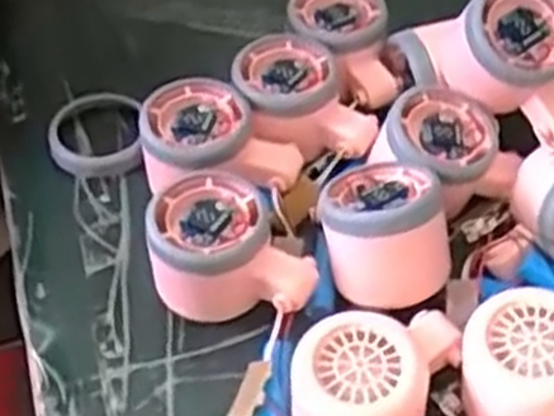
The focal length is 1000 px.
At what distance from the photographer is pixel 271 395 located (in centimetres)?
45.3

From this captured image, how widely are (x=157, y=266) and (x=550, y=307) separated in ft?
0.590

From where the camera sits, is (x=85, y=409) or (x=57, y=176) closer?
(x=85, y=409)

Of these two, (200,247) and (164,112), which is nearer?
(200,247)

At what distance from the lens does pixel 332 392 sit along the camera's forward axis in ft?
1.362

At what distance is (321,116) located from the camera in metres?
0.533

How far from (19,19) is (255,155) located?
0.232 metres

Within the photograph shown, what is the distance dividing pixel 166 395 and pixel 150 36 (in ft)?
0.830

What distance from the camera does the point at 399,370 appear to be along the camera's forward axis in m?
0.422

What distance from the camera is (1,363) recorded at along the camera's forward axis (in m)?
0.988

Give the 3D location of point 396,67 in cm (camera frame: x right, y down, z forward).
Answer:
(6.7, -7.9, 55.7)

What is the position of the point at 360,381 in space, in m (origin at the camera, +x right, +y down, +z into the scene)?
(0.035, 0.072, 0.417)

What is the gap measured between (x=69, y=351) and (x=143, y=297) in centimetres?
4.5

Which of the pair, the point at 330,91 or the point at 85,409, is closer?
the point at 85,409

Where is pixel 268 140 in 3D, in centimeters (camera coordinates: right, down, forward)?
(-0.5, -3.6, 53.2)

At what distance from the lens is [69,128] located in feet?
1.904

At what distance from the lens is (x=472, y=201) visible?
0.535 m

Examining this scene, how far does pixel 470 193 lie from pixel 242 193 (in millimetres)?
119

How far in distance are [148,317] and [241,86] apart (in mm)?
130

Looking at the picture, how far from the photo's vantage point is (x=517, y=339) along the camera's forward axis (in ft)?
1.364

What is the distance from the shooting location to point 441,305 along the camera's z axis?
47.1 cm
